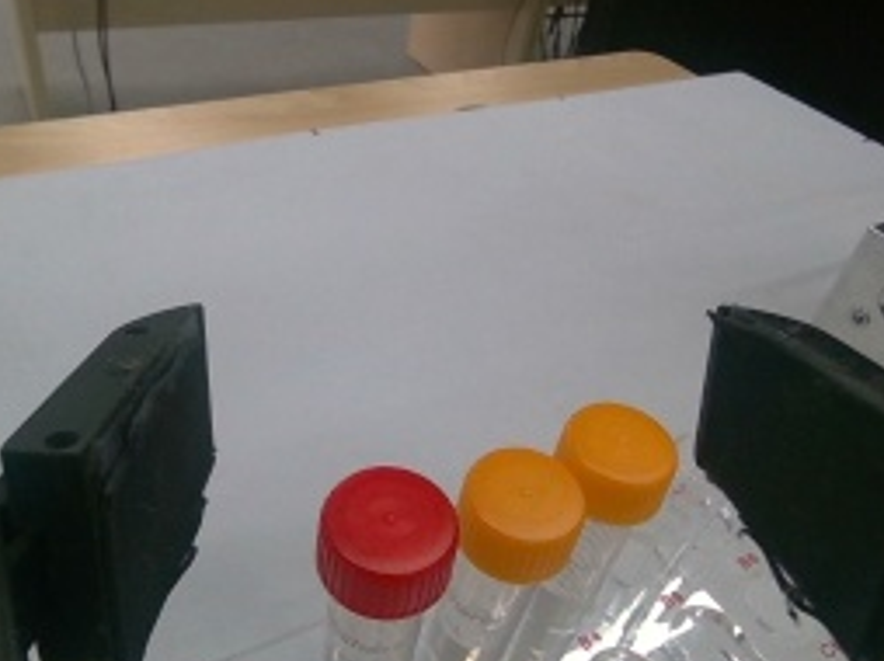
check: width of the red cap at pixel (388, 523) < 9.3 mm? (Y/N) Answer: N
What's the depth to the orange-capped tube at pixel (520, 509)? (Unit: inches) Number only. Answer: 4.9
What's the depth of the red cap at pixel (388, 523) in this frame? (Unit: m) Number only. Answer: 0.112
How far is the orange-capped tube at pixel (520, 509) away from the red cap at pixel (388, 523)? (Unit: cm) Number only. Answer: 2.5
